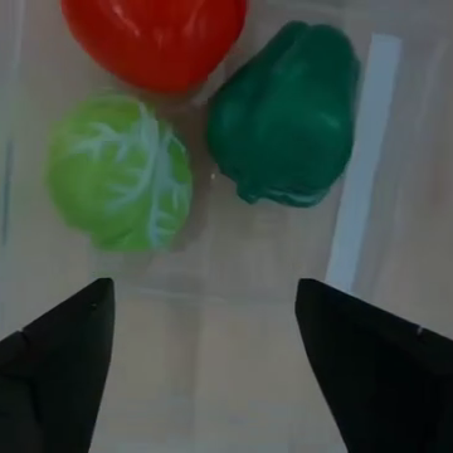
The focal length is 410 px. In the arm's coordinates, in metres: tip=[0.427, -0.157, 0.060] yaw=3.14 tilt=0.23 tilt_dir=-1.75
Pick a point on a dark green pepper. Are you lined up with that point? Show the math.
Dark green pepper: pixel (283, 115)
Where the gripper would land: (190, 260)
Offset right in the picture ≈ 0.021 m
Offset up in the picture ≈ 0.049 m
Picture right, in the arm's axes = (cos(yaw), sin(yaw)) = (cos(3.14), sin(3.14)) = (-1.000, 0.002)
Picture up, in the arm's axes = (-sin(yaw), cos(yaw)) = (-0.002, -1.000)
Move = offset right × picture right + offset up × picture up = 0.021 × (-1.000, 0.002) + 0.049 × (-0.002, -1.000) = (-0.021, -0.049) m
Target = tip + move = (0.427, -0.157) + (-0.021, -0.049) = (0.406, -0.206) m
Distance to move = √((-0.021)² + (-0.049)²) = 0.053 m
Lined up (within 0.02 m)? 0.053 ≥ 0.02, so no
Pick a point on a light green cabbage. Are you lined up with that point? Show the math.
Light green cabbage: pixel (120, 173)
Where the gripper would land: (190, 260)
Offset right in the picture ≈ -0.023 m
Offset up in the picture ≈ 0.034 m
Picture right, in the arm's axes = (cos(yaw), sin(yaw)) = (cos(3.14), sin(3.14)) = (-1.000, 0.002)
Picture up, in the arm's axes = (-sin(yaw), cos(yaw)) = (-0.002, -1.000)
Move = offset right × picture right + offset up × picture up = -0.023 × (-1.000, 0.002) + 0.034 × (-0.002, -1.000) = (0.023, -0.034) m
Target = tip + move = (0.427, -0.157) + (0.023, -0.034) = (0.450, -0.191) m
Distance to move = √(0.023² + (-0.034)²) = 0.041 m
Lined up (within 0.02 m)? 0.041 ≥ 0.02, so no
